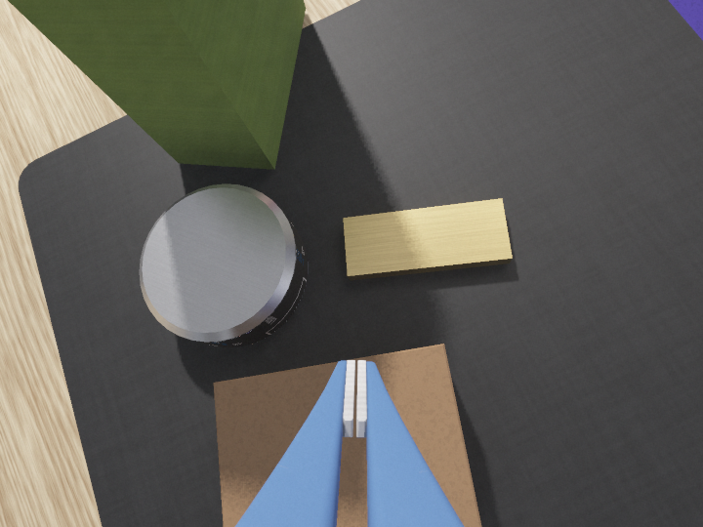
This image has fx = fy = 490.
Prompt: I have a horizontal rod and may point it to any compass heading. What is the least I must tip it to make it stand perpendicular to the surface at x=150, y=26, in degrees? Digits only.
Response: 0

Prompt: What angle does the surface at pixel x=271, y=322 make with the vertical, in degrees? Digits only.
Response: 0

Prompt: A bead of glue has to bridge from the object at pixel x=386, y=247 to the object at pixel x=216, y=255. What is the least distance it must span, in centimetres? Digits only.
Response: 2.2

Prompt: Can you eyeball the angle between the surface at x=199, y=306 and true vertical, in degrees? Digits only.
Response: 90

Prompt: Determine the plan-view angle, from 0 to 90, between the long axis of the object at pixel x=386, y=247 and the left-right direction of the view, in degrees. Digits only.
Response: 4

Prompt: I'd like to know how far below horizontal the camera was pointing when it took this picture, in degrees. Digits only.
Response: 72

